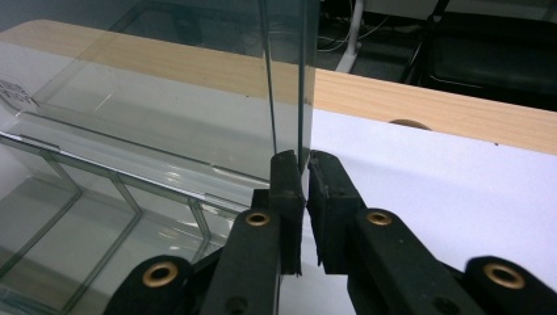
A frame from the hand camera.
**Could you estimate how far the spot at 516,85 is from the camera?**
~68 cm

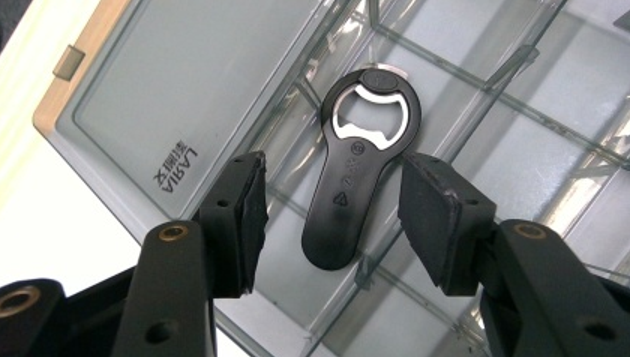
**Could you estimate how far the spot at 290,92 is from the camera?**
~17 cm

